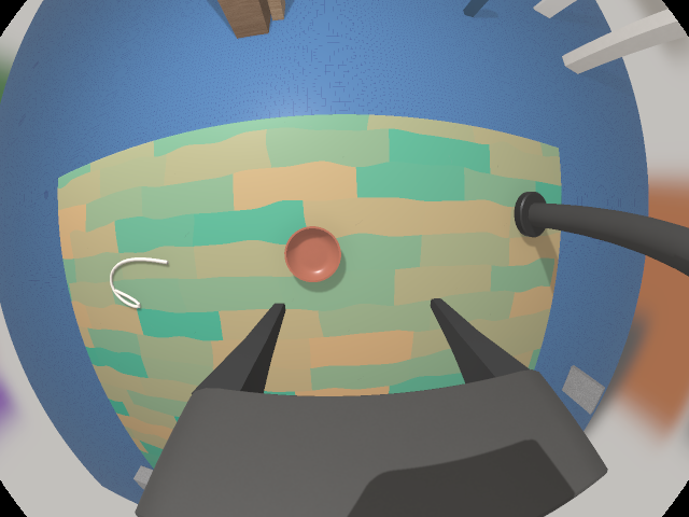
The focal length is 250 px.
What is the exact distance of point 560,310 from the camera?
1.562m

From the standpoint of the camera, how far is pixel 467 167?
0.384 metres

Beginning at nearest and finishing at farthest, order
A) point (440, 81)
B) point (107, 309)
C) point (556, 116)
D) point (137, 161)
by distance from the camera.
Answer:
point (137, 161) → point (107, 309) → point (440, 81) → point (556, 116)

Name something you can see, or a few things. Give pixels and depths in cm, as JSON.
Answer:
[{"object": "bowl", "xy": [312, 254], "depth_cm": 38.8}]

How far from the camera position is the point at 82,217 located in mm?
334

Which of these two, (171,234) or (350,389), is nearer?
(171,234)

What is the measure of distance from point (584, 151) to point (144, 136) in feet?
10.646

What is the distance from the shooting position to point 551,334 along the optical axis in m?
1.599

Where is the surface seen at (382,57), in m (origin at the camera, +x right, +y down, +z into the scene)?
(0.219, -1.150, 1.132)

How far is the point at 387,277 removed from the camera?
0.408m

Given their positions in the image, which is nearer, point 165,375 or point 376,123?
point 376,123

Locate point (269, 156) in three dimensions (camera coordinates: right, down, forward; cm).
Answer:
(-11.5, -15.6, 35.8)

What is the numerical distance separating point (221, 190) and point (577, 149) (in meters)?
2.433

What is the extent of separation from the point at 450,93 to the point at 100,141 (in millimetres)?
2322

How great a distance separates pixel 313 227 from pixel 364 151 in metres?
0.142

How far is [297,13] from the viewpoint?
1.026 m

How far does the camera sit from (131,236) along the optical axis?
35.7cm

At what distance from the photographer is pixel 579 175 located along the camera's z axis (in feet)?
4.460
